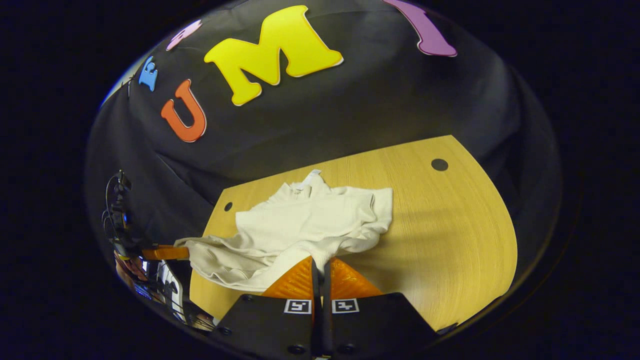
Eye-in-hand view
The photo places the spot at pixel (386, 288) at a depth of 0.234m.
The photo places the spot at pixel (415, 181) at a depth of 0.391m.
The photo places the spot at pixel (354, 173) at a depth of 0.502m.
